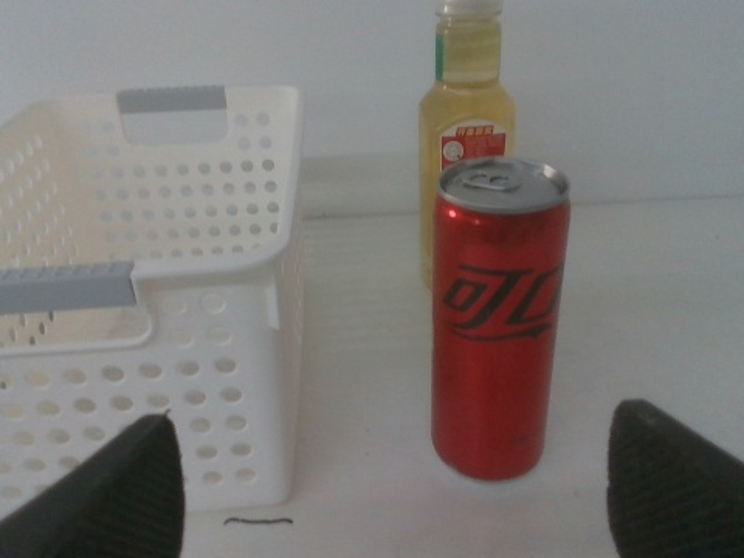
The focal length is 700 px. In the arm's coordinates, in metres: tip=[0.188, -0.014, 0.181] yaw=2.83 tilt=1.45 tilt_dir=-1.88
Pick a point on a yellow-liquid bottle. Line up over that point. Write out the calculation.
Yellow-liquid bottle: at (465, 141)
Where the gripper would land: below the picture
Offset right in the picture ≈ 0.055 m
Offset up in the picture ≈ 0.333 m
Picture right, in the arm's axes = (cos(yaw), sin(yaw)) = (cos(2.83), sin(2.83)) = (-0.952, 0.307)
Picture up, in the arm's axes = (-sin(yaw), cos(yaw)) = (-0.307, -0.952)
Move = offset right * picture right + offset up * picture up = 0.055 * (-0.952, 0.307) + 0.333 * (-0.307, -0.952) = (-0.155, -0.300) m
New position = tip + move = (0.188, -0.014) + (-0.155, -0.300) = (0.033, -0.314) m
Length of the move = sqrt((-0.155)^2 + (-0.300)^2) = 0.338 m
Lined up to begin with (within 0.02 m)? 0.338 >= 0.02, so no
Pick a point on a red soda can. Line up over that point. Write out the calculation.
Red soda can: at (499, 316)
Where the gripper would land: below the picture
Offset right in the picture ≈ 0.046 m
Offset up in the picture ≈ 0.151 m
Picture right, in the arm's axes = (cos(yaw), sin(yaw)) = (cos(2.83), sin(2.83)) = (-0.952, 0.307)
Picture up, in the arm's axes = (-sin(yaw), cos(yaw)) = (-0.307, -0.952)
Move = offset right * picture right + offset up * picture up = 0.046 * (-0.952, 0.307) + 0.151 * (-0.307, -0.952) = (-0.090, -0.130) m
New position = tip + move = (0.188, -0.014) + (-0.090, -0.130) = (0.098, -0.144) m
Length of the move = sqrt((-0.090)^2 + (-0.130)^2) = 0.158 m
Lined up to begin with (within 0.02 m)? 0.158 >= 0.02, so no
